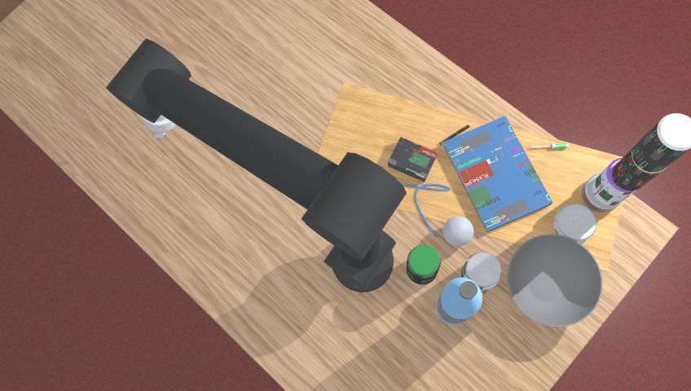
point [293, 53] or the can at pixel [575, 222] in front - the can at pixel [575, 222]
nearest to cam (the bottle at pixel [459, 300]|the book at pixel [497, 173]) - the bottle
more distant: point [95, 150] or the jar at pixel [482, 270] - point [95, 150]
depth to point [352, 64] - 152 cm
